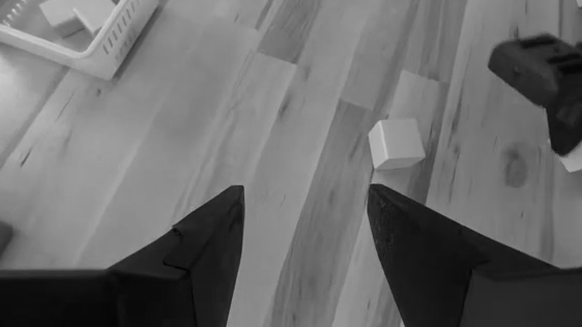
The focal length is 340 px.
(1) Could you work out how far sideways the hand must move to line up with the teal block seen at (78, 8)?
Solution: left by 17.9cm
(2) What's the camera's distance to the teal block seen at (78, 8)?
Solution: 27.6cm
